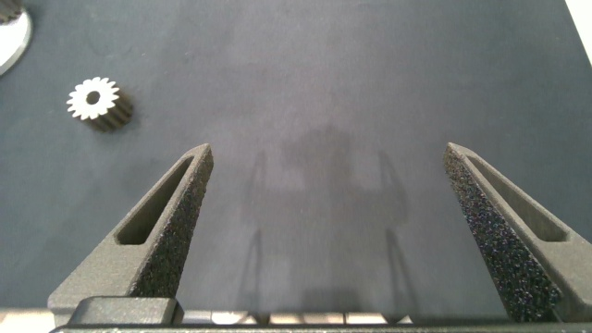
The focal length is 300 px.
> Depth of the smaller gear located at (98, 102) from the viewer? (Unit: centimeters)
Roughly 25.2cm
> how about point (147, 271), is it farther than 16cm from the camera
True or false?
False
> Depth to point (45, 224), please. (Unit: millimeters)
Roughly 240mm
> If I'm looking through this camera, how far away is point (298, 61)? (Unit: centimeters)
Roughly 29.5cm
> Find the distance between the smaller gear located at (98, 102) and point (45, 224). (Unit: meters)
Roughly 0.108m
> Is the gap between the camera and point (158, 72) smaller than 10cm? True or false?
False
